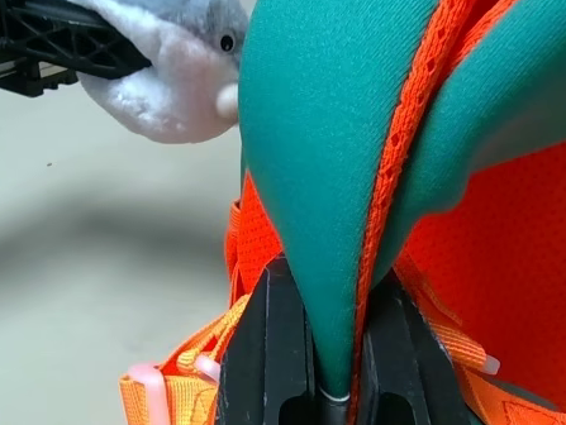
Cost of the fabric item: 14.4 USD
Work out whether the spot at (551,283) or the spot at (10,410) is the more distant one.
spot at (10,410)

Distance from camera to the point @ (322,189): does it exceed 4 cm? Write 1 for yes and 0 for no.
1

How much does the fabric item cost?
The fabric item costs 14.4 USD.

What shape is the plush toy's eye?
Round

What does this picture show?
A black gripper is pinching teal fabric with orange trim and orange straps, while a grey and white plush toy is at another black gripper at the upper left.

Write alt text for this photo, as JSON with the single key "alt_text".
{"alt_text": "Close-up of a black gripper holding teal and orange fabric, with a grey and white plush toy at the upper left"}

